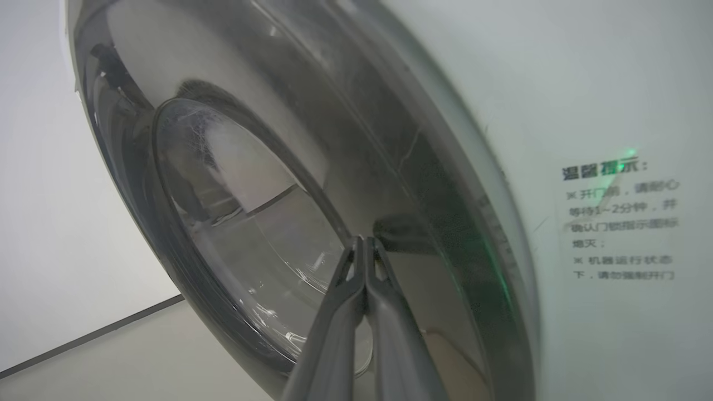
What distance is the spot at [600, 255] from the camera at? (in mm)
Somewhere near 80 mm.
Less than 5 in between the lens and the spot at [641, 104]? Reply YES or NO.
YES.
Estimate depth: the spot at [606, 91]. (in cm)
Somewhere near 6 cm.
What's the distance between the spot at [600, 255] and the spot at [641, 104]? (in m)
It comes to 0.04 m.
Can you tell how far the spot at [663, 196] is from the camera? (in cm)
Approximately 7 cm.
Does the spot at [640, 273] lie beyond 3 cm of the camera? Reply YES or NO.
YES.
